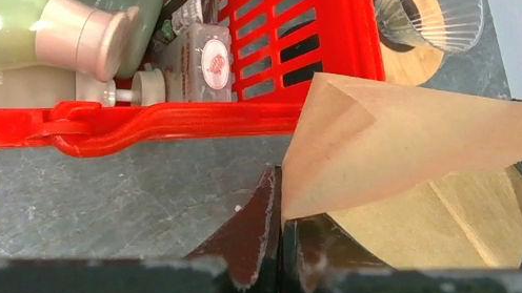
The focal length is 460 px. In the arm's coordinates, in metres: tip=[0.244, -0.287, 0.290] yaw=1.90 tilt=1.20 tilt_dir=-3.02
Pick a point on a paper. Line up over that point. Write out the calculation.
Paper: pixel (424, 148)
Spot straight below the gripper: (282, 179)
Error right in the image ≈ 0.025 m
Error up in the image ≈ 0.006 m
Image right, in the arm's axes = (cos(yaw), sin(yaw)) = (cos(1.90), sin(1.90)) = (-0.323, 0.946)
Image up, in the arm's axes = (-sin(yaw), cos(yaw)) = (-0.946, -0.323)
Move = error right × image right + error up × image up = 0.025 × (-0.323, 0.946) + 0.006 × (-0.946, -0.323) = (-0.014, 0.022) m
Goal = tip + move = (0.244, -0.287) + (-0.014, 0.022) = (0.230, -0.265) m
Distance to move = √((-0.014)² + 0.022²) = 0.026 m
Lined up to begin with (within 0.02 m)? 0.026 ≥ 0.02, so no
